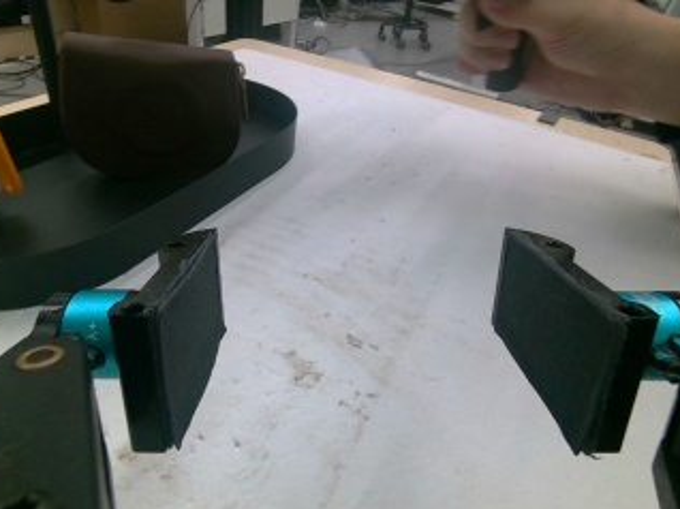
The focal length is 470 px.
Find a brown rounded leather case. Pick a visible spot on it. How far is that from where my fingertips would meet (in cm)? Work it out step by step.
Where the fingertips would meet: at (358, 287), depth ≈ 11.4 cm
Brown rounded leather case: at (150, 90), depth ≈ 28.0 cm
Ahead = object depth - fingertip depth = 28.0 - 11.4 = 16.6 cm
Right of the fingertips ≈ -11.2 cm
Down from the fingertips ≈ -10.8 cm
Straight-line distance = √(ahead² + right² + down²) = √(16.6² + (-11.2)² + (-10.8)²) = 22.8 cm
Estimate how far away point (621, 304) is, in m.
0.074
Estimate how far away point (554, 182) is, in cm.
38.3
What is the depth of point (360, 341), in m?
0.225
